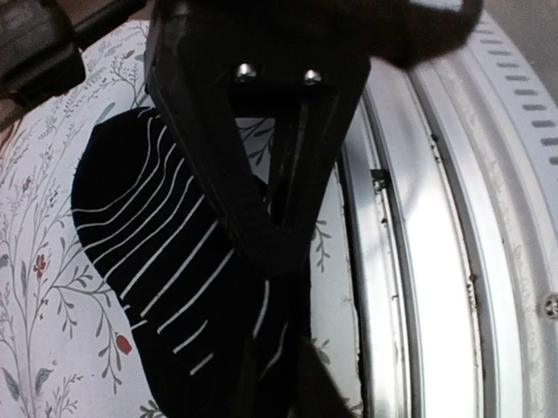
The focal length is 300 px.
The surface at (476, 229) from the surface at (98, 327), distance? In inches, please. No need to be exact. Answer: Looks like 7 in.
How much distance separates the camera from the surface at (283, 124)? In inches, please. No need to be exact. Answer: 4 in, roughly.
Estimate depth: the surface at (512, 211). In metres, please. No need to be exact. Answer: Depth: 0.10 m.
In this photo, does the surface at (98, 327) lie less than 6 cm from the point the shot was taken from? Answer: Nope
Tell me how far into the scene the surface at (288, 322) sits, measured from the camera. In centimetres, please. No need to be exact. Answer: Around 10 cm.
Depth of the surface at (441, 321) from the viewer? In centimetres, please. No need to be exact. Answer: Estimated at 9 cm.
